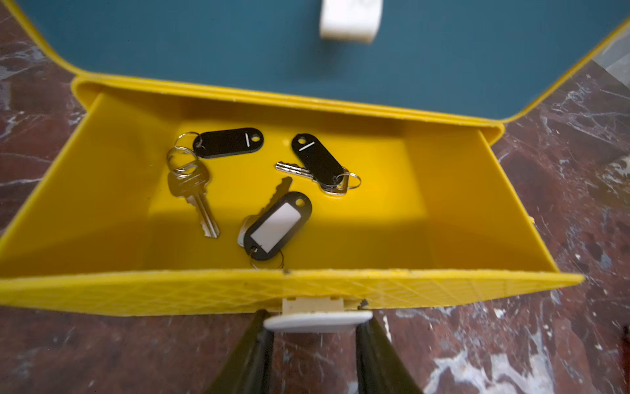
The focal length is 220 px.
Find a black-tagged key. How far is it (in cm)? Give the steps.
Position in the image: (237, 141)
Edges: (193, 146), (263, 139)
Span in pixels = √((263 - 193)² + (146 - 139)²) = 70 px
Real span ≈ 4.8 cm
Depth = focal length × real span / span in pixels = 220 × 4.8 / 70 = 15.1 cm
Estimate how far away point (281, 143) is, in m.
0.169
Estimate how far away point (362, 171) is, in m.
0.169
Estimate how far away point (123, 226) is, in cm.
10.7
